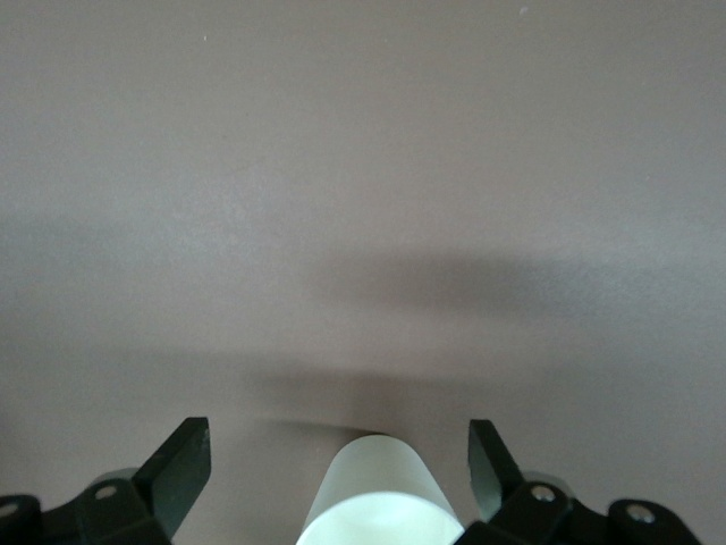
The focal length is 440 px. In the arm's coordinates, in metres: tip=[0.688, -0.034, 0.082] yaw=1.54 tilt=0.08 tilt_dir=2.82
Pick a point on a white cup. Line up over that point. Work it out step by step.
White cup: pixel (379, 496)
Going straight down, the gripper lands at: (345, 386)
Offset right in the image ≈ 0.016 m
Offset up in the image ≈ -0.024 m
Image right, in the arm's axes = (cos(yaw), sin(yaw)) = (cos(1.54), sin(1.54)) = (0.031, 1.000)
Image up, in the arm's axes = (-sin(yaw), cos(yaw)) = (-1.000, 0.031)
Move = offset right × image right + offset up × image up = 0.016 × (0.031, 1.000) + (-0.024) × (-1.000, 0.031) = (0.024, 0.015) m
Goal = tip + move = (0.688, -0.034) + (0.024, 0.015) = (0.712, -0.019) m
Distance to move = √(0.024² + 0.015²) = 0.028 m
Lined up before moving (within 0.02 m)? 0.028 ≥ 0.02, so no
